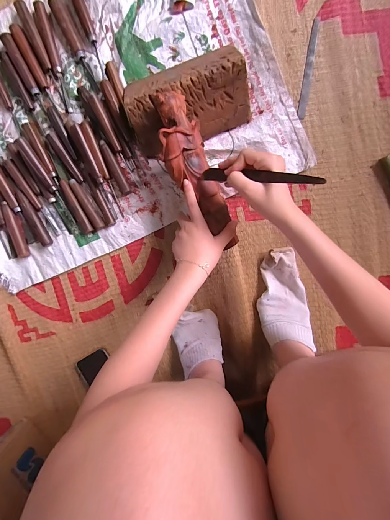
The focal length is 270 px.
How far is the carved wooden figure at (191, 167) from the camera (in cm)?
45.5
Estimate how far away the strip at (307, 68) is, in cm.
48.6
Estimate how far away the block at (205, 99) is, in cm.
47.0
